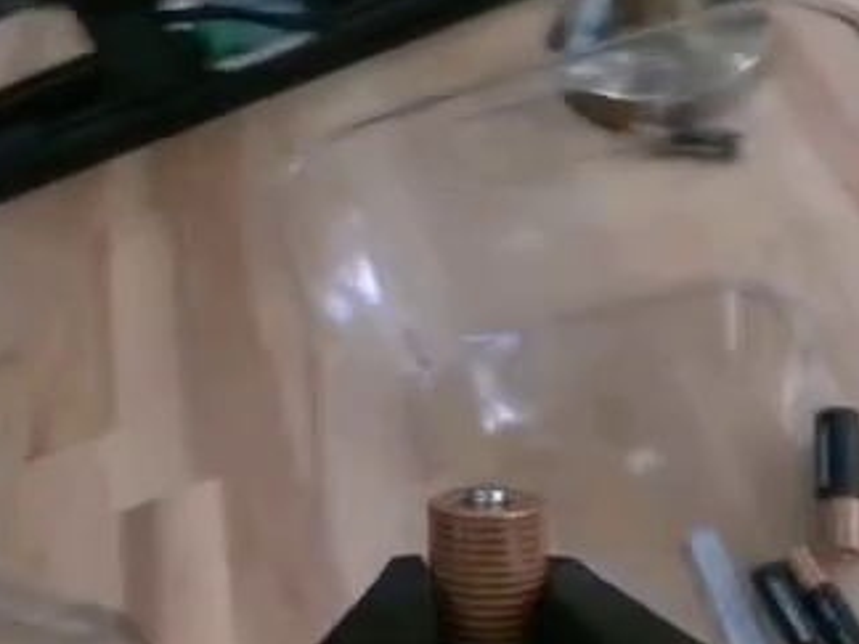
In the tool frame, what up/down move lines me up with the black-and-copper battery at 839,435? 3.9 cm down
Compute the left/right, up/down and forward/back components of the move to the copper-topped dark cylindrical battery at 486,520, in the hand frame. 0.2 cm to the left, 1.5 cm up, 1.1 cm back
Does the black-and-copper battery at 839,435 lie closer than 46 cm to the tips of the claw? yes
